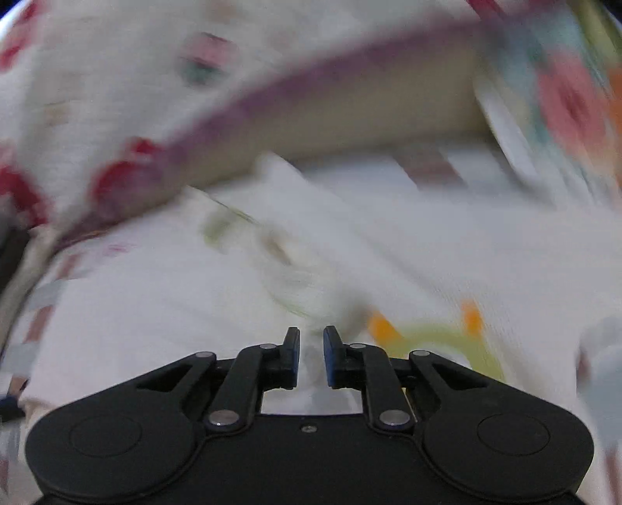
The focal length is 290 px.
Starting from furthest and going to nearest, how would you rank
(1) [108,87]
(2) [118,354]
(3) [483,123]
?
1. (3) [483,123]
2. (1) [108,87]
3. (2) [118,354]

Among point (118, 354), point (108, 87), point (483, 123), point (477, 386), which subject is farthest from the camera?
point (483, 123)

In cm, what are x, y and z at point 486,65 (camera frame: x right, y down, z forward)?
(25.1, -27.7, 27.3)

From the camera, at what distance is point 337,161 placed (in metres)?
0.378

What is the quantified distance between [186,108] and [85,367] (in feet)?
1.119

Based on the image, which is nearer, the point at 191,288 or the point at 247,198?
the point at 191,288

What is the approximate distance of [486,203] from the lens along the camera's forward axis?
0.859 ft

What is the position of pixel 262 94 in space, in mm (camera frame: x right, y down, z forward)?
(-56, -215, 321)

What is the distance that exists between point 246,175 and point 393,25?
0.292m

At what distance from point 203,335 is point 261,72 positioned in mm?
309

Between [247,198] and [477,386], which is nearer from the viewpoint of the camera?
[477,386]

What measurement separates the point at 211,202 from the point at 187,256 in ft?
0.347

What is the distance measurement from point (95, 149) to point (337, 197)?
394 millimetres

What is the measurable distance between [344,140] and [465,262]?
0.834 feet

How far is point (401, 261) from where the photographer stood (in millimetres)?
222

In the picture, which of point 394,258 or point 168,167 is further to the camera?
point 168,167

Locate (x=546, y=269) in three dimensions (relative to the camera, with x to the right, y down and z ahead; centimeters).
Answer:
(21.1, 0.5, 19.0)

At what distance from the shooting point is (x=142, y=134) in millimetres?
349

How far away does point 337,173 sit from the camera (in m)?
0.355

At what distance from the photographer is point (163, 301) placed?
0.817ft

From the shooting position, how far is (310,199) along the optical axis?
1.001 feet

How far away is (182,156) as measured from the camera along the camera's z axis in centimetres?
37.9

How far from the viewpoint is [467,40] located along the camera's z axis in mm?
242
